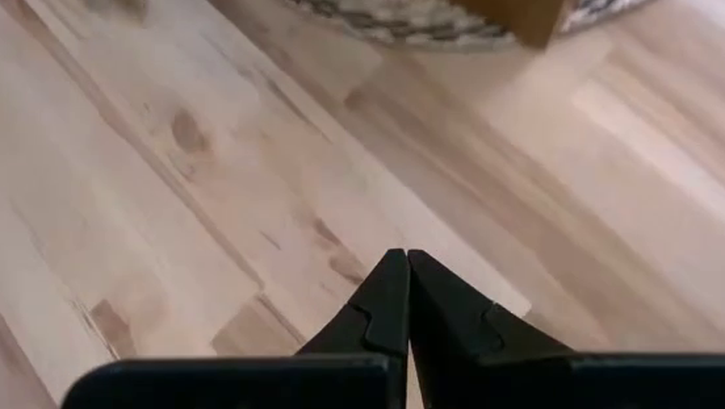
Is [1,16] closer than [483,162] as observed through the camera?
No

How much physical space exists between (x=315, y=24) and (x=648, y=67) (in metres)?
0.179

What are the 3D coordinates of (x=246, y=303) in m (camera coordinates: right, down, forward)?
(-0.061, 0.052, 0.226)

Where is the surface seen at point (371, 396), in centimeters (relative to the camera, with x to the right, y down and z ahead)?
(0.1, 1.6, 3.5)

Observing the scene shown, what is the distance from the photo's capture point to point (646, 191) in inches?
7.69

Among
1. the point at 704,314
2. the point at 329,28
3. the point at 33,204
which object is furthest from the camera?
the point at 33,204

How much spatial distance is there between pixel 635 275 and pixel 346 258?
0.446 feet

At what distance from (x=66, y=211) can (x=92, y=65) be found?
96 mm

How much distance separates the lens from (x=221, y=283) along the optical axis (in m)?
0.231

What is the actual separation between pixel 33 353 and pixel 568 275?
0.960 feet

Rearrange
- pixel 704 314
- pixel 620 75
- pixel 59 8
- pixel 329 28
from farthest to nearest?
pixel 59 8, pixel 329 28, pixel 620 75, pixel 704 314

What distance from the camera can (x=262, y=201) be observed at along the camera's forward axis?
0.234 meters

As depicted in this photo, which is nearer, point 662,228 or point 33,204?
point 662,228

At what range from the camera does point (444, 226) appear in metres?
0.212

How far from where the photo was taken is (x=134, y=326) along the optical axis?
0.236 m

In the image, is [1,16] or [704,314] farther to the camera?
[1,16]

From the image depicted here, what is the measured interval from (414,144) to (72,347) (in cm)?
22.1

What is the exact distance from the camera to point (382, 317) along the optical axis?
6.9 cm

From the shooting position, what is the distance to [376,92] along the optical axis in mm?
232

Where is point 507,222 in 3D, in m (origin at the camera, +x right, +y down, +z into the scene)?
(0.071, 0.009, 0.206)

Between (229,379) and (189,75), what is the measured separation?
26.1 cm

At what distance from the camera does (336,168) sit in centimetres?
22.9

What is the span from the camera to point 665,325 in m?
0.184
